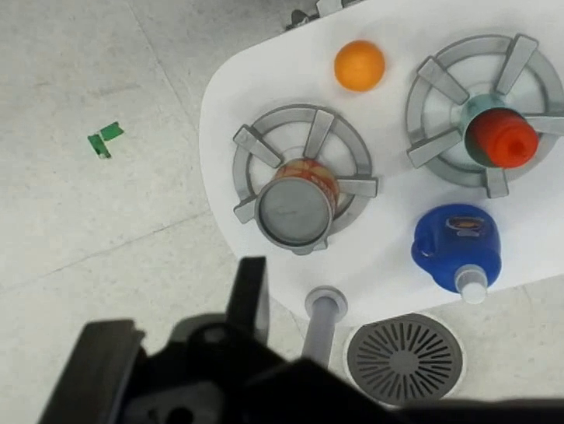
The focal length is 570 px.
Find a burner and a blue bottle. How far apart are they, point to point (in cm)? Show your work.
Burner: pixel (459, 93), depth ≈ 47.9 cm
Blue bottle: pixel (456, 237), depth ≈ 47.2 cm
Gap in the image plane ≈ 12.1 cm
Depth gap = 47.9 - 47.2 = 0.7 cm
Distance = √(gap in the image plane² + depth gap²) = √(12.1² + 0.7²) = 12.1 cm
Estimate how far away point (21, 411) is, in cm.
131.4
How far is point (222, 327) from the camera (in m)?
0.12
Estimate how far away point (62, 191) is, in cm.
108.5
